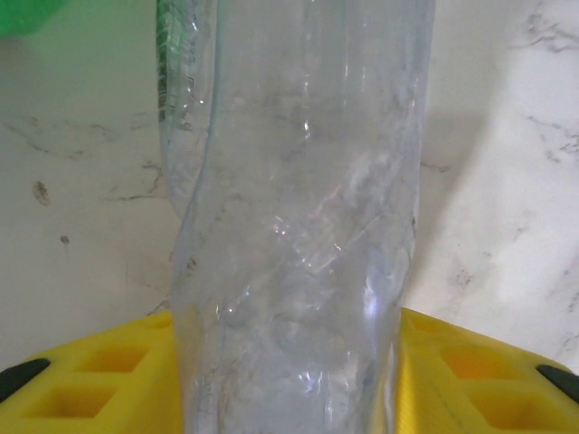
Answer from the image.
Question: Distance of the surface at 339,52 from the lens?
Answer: Close to 12.1 centimetres.

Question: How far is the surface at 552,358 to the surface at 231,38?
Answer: Roughly 18.1 centimetres.

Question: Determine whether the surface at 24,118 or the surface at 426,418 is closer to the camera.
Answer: The surface at 426,418 is in front.

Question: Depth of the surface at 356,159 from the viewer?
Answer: I'd say 12.5 centimetres.

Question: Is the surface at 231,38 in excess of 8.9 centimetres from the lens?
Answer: yes

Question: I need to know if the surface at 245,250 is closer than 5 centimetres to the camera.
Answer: no

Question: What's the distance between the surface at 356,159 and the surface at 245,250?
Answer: They're about 5.0 centimetres apart.

